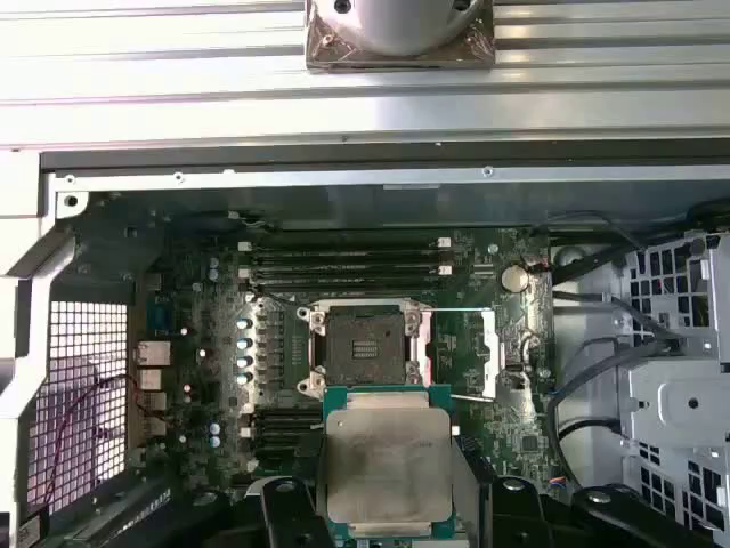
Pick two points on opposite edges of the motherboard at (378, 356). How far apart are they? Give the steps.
Physical size ≈ 28.3 cm
Opposite edges: (170, 359), (551, 355)
Size in pixels = √((551 − 170)² + (359 − 355)²) = 381 px
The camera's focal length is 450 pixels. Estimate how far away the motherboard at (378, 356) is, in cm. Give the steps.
Depth = focal length × physical size / size in pixels = 450 × 28.3 / 381 = 33.4 cm
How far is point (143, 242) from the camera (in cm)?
28.1
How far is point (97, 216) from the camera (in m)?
0.23
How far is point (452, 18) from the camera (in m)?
0.35
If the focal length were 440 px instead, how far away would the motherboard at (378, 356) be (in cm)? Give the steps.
Depth = focal length × physical size / size in pixels = 440 × 28.3 / 381 = 32.7 cm
